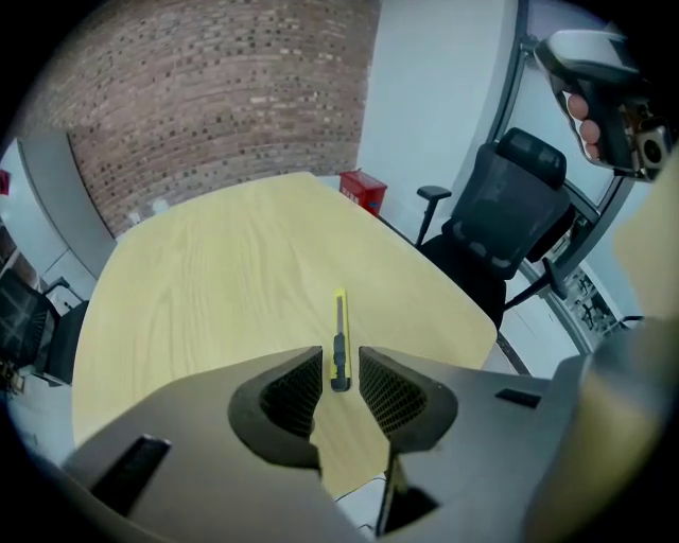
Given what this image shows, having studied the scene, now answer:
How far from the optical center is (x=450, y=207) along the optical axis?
1.009 metres

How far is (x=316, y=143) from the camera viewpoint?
4.090ft

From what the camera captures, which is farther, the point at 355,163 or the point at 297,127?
the point at 355,163

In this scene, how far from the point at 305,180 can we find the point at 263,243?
26.8 centimetres

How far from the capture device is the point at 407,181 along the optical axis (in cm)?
117.9

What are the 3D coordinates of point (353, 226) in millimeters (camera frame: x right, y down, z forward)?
(21, -75, 272)

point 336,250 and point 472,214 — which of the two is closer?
point 336,250

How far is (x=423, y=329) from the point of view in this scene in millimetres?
163

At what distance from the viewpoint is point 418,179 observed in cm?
108.7

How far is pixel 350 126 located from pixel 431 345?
1.839 metres

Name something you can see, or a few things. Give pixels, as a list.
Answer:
- knife [341,333]

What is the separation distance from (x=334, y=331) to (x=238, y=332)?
10.1 cm

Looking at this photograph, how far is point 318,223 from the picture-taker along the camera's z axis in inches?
10.69

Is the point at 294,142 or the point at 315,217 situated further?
the point at 294,142

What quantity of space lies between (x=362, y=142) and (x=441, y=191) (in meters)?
1.353

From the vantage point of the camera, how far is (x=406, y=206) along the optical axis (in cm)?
129.2

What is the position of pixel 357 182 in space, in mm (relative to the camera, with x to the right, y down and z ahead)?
(105, -590, 1008)

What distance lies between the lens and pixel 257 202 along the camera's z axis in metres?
0.310
